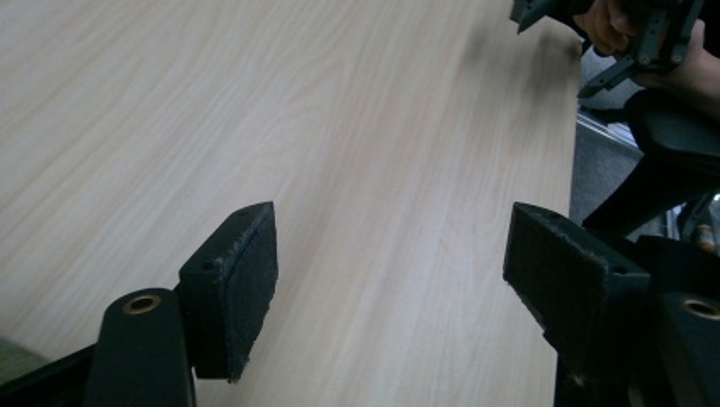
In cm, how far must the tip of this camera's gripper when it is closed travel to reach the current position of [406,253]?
16.2

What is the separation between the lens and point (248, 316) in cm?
7.9

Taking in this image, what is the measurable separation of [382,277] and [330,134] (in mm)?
122

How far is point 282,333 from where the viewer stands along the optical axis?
0.229 meters

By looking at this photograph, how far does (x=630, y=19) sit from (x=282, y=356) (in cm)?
39.2

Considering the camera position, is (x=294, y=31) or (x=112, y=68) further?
(x=294, y=31)

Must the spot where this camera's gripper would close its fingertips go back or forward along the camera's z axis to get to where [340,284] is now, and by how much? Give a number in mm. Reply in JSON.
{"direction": "forward", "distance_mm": 137}

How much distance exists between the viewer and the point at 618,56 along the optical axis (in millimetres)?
357

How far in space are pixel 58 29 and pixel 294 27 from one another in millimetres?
186

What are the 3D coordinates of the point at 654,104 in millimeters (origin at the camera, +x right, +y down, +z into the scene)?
(318, -108, 395)

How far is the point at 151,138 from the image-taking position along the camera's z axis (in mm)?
265

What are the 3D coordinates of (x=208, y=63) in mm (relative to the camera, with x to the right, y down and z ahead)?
(-126, -117, 305)

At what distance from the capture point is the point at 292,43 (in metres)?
0.334

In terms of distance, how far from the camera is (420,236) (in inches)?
10.99

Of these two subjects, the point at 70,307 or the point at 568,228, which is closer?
the point at 568,228

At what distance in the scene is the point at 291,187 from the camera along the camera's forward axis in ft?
0.895

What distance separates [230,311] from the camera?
0.070 meters

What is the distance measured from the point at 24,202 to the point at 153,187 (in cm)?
7.3

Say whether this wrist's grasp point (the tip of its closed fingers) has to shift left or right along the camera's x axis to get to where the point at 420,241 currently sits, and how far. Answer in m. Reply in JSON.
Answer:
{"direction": "right", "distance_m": 0.035}

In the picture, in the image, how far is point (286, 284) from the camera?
0.242 metres

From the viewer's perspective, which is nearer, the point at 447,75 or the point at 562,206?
the point at 562,206

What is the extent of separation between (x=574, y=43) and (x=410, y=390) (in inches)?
16.98

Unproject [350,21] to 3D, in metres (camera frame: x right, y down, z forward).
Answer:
(-0.010, -0.181, 0.364)

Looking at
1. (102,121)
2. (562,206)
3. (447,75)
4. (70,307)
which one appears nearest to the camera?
(70,307)

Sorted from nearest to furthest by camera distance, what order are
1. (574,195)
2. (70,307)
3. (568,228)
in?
1. (568,228)
2. (70,307)
3. (574,195)

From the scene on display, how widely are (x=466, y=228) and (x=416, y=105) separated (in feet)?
0.397

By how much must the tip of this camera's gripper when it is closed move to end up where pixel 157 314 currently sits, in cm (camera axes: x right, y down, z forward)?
(-4.5, 1.2, -5.0)
